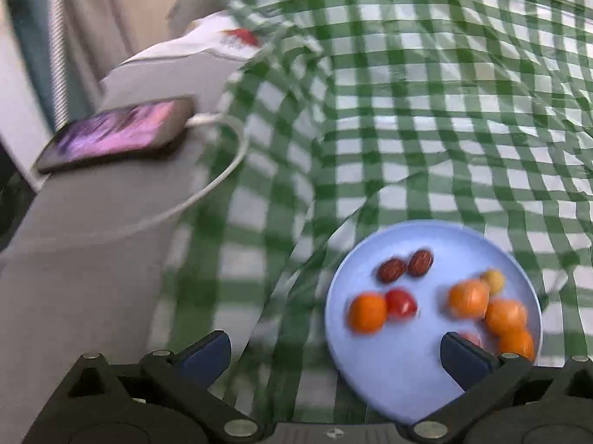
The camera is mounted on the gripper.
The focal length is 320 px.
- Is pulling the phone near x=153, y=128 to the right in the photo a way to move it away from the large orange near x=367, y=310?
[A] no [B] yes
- A
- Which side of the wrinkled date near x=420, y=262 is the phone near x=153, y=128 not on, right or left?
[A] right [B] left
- A
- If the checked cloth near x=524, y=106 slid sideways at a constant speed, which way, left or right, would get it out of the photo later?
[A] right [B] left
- B
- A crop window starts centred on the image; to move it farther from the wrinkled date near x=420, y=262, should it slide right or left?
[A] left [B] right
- A
